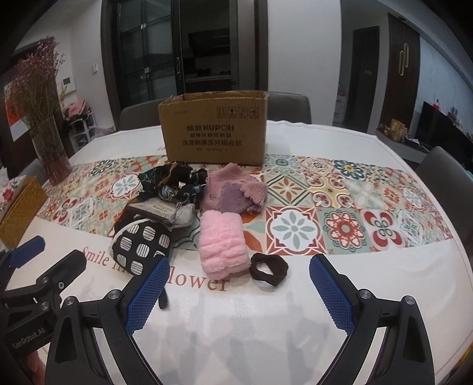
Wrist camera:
open gripper how much for the fluffy pink roll at (222, 246), in inches?
Answer: ~2.0 inches.
farther from camera: the brown cardboard box at (206, 127) or the fluffy pink roll at (222, 246)?
Answer: The brown cardboard box.
